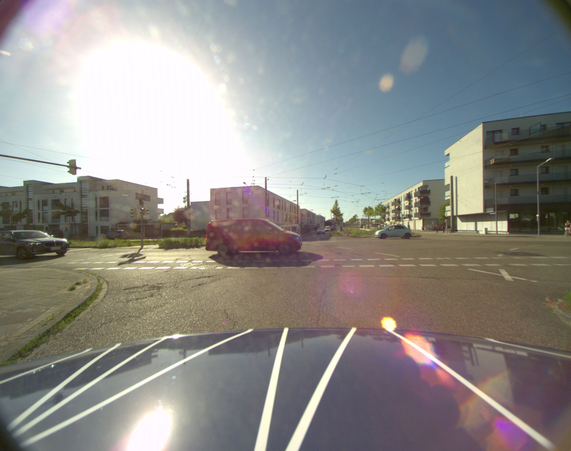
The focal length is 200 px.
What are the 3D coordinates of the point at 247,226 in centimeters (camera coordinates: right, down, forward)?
(-199, -6, 1032)

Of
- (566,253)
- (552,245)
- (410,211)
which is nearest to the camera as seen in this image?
(566,253)

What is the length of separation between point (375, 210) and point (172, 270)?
65574 millimetres

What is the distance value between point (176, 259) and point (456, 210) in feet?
147

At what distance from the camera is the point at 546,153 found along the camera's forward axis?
27.3 m

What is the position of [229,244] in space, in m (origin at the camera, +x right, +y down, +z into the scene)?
(-3.10, 0.92, 10.86)

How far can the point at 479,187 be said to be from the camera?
100ft

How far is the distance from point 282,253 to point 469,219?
139ft

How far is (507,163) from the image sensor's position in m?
27.2

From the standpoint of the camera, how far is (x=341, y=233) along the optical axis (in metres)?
34.4

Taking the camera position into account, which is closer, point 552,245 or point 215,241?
point 215,241

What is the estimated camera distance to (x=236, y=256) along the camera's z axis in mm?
10704

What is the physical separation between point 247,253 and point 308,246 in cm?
523

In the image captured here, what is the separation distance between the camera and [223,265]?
339 inches

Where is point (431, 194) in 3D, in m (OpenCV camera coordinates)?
(37.82, -8.75, 52.31)

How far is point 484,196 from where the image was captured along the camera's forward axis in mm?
29561

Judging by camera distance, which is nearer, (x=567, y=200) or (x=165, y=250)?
(x=165, y=250)

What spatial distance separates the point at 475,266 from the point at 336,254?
5.23 metres

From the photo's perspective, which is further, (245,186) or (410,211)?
(410,211)

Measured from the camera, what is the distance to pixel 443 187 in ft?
169

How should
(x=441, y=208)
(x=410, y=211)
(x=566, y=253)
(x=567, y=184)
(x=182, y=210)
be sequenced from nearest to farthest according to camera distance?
(x=566, y=253) → (x=567, y=184) → (x=182, y=210) → (x=441, y=208) → (x=410, y=211)

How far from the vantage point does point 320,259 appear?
931 cm

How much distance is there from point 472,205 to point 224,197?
41707mm
